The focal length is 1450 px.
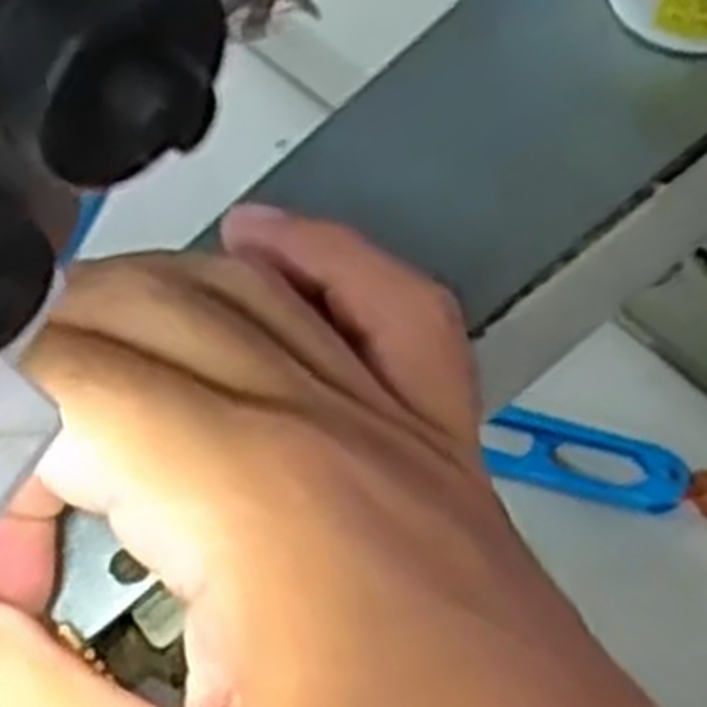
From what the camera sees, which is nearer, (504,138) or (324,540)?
(324,540)

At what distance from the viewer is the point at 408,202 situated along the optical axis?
279mm

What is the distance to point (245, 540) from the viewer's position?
18.7 centimetres

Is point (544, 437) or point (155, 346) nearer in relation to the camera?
point (155, 346)

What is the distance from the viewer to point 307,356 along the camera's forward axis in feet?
0.755

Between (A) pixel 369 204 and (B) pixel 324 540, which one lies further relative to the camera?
(A) pixel 369 204

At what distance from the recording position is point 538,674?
0.194 meters

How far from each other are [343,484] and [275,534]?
0.012 metres

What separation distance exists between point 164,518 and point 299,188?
10.2 cm

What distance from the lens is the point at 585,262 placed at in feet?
0.902

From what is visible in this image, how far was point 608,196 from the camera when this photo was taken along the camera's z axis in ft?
0.907

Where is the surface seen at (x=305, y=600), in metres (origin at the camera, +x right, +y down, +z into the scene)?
(-0.006, 0.032, 0.184)

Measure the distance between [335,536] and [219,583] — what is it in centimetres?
1.6

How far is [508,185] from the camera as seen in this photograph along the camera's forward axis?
28.1cm

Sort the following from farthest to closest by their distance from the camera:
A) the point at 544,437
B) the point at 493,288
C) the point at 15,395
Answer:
the point at 544,437 > the point at 493,288 > the point at 15,395

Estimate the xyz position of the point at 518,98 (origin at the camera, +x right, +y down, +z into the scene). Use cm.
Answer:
(3.3, -5.1, 29.1)

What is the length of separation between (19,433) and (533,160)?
175 mm

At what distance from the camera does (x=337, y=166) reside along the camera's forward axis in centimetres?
28.2

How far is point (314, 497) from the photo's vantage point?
0.190 m

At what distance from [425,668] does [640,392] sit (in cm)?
23.9

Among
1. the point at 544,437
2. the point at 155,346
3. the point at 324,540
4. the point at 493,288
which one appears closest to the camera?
the point at 324,540

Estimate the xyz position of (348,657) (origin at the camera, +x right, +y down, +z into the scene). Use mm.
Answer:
(-1, 39, 183)
